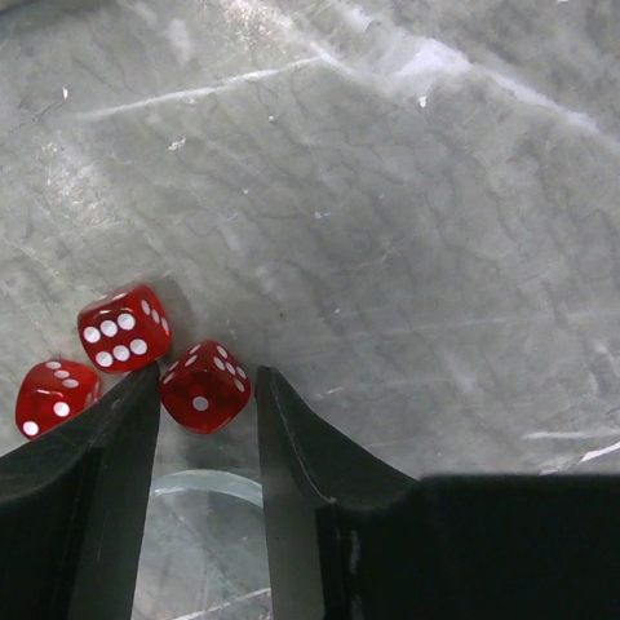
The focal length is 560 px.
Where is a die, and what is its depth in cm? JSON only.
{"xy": [203, 384], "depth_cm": 14.1}
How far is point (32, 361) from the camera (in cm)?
15.8
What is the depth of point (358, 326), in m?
0.146
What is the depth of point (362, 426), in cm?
15.5
